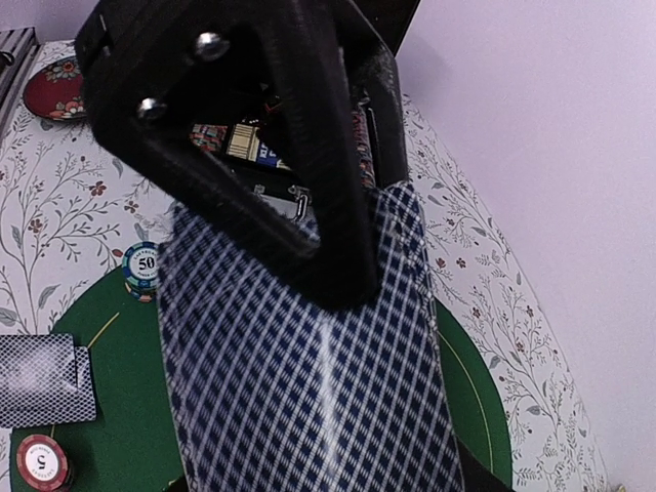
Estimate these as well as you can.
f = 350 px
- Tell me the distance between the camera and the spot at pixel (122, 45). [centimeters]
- ~6.1 cm.
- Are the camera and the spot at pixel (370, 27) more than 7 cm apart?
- Yep.
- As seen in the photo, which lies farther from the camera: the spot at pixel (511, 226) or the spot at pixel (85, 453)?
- The spot at pixel (511, 226).
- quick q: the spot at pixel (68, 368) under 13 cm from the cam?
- Nope.
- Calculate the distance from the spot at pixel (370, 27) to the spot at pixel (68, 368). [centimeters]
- ~29.4 cm.
